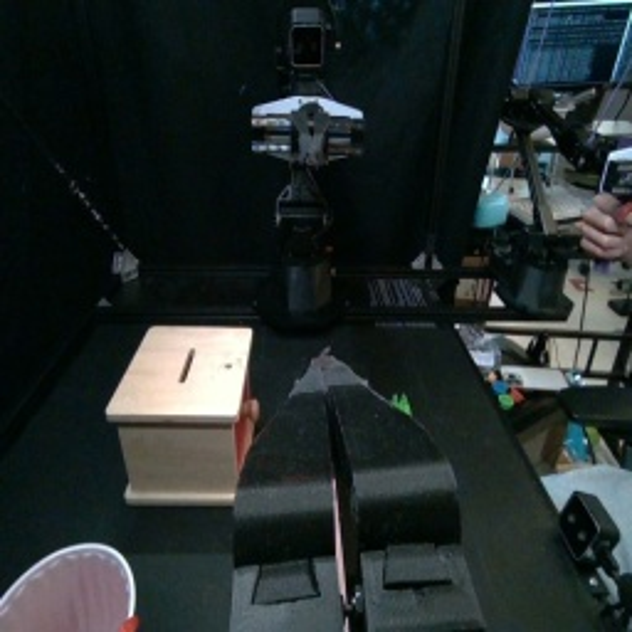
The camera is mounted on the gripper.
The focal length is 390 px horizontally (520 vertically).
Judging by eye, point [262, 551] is 3in from the camera.
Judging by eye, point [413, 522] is 3in from the camera.
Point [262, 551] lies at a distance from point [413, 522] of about 1in.
